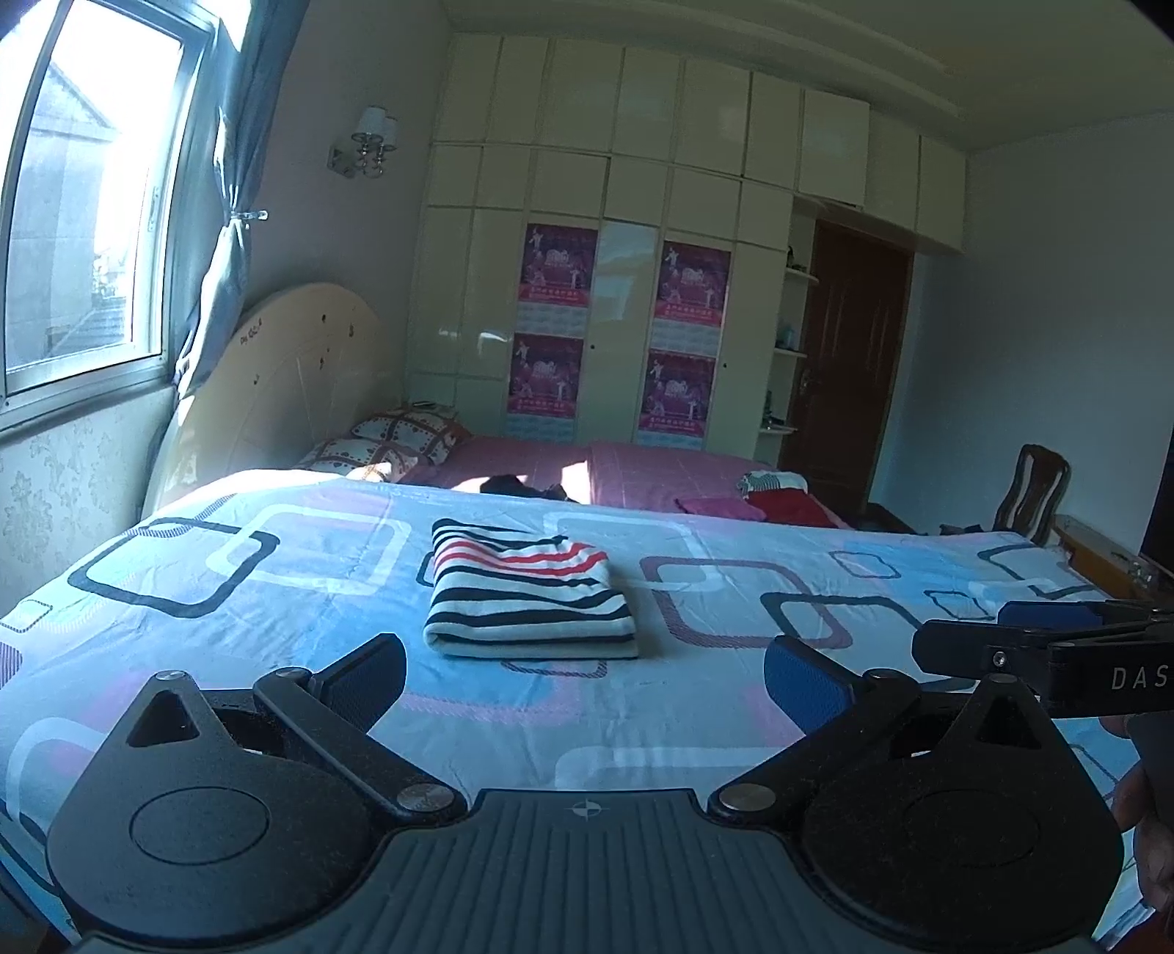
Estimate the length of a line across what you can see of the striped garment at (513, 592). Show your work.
Actual span ≈ 24.1 cm
Opposite edges: (434, 586), (626, 602)
Apparent span = √((626 − 434)² + (602 − 586)²) = 193 px
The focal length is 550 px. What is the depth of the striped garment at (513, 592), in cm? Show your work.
Distance from the camera = focal length × actual span / apparent span = 550 × 24.1 / 193 = 68.7 cm
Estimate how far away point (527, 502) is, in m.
1.051
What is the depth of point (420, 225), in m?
2.696
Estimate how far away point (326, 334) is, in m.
1.755
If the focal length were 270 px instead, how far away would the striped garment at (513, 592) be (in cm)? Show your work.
Distance from the camera = focal length × actual span / apparent span = 270 × 24.1 / 193 = 33.7 cm
